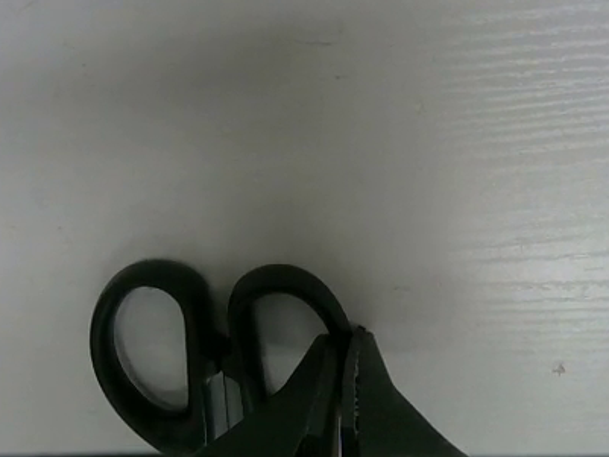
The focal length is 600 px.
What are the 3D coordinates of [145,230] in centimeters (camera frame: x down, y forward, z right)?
(0.1, 14.4, -3.7)

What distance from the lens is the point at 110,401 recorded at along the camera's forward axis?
0.158m

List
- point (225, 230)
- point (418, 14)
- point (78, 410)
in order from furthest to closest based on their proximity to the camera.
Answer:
point (78, 410) → point (225, 230) → point (418, 14)

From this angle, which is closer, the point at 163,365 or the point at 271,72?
the point at 271,72

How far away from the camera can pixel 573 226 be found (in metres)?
0.129

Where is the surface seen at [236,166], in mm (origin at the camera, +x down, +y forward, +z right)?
(-13, 135, -15)

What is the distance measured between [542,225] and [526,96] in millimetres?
29

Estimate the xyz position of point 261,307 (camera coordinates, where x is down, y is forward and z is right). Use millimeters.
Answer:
(19, 147, -10)

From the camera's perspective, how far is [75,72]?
0.432 feet

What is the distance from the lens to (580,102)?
0.119m

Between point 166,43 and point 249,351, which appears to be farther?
point 249,351

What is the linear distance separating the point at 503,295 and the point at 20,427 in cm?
13.9

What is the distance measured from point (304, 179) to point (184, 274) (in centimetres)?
3.7

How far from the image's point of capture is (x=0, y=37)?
0.131m

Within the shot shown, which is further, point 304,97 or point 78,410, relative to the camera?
point 78,410

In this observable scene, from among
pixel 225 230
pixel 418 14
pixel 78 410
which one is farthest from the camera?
pixel 78 410

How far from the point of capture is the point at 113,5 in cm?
12.5

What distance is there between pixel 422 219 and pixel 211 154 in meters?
0.049

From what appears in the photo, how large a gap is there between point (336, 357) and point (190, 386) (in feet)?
0.158

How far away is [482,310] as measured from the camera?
5.51 inches

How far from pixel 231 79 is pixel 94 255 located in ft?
0.182

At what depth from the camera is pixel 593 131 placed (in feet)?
0.395

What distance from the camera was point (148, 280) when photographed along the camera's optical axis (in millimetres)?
144
